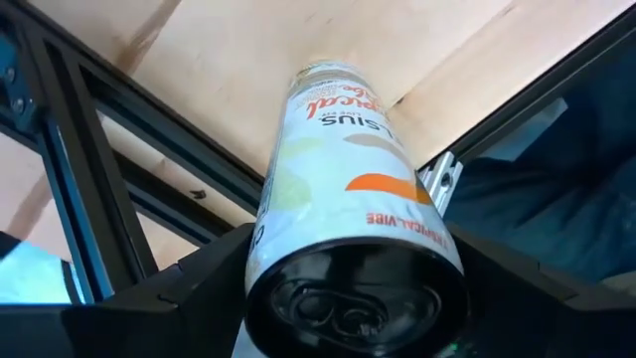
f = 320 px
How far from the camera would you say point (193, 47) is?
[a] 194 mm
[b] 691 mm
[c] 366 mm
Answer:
[a] 194 mm
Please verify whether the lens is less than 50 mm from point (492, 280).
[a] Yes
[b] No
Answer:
[b] No
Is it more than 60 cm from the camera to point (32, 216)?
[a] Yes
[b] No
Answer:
[b] No
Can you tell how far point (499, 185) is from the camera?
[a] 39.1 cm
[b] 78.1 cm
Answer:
[a] 39.1 cm
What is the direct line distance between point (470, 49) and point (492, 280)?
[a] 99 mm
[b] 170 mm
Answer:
[b] 170 mm
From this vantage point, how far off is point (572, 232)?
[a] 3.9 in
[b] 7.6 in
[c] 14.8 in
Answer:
[c] 14.8 in
